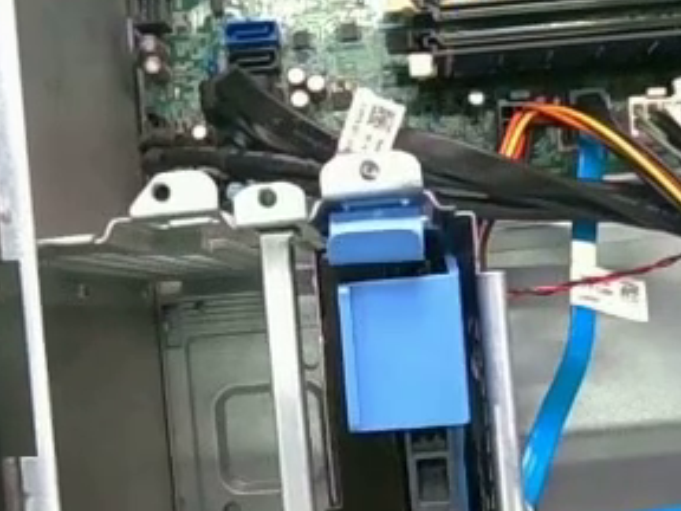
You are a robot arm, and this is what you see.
The disk at (400, 365) is how far from the camera (inches)? 6.3 inches
Find the depth of point (256, 65). Give it in inches. 11.9 inches
Quick one: depth of point (601, 481) (inches)? 12.2 inches
